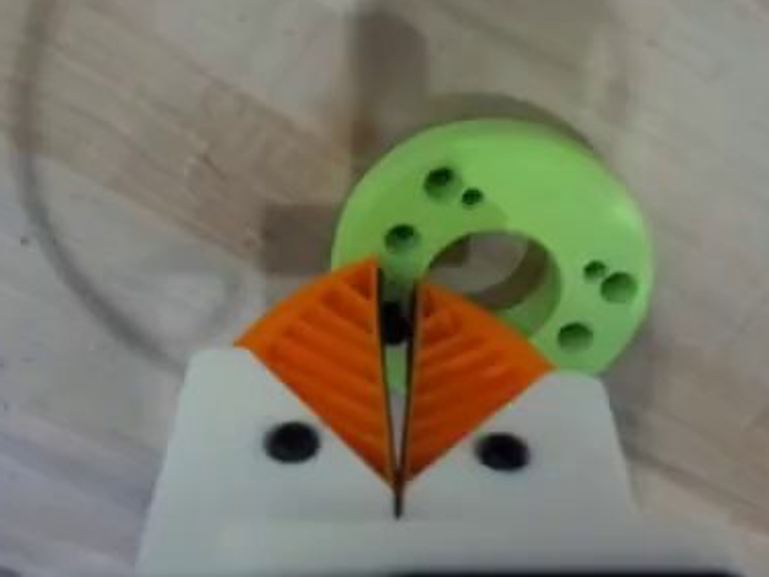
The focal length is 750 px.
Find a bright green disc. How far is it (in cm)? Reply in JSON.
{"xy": [489, 174], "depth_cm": 19.0}
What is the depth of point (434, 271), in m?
0.224
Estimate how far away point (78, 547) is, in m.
0.280
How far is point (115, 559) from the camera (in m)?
0.282
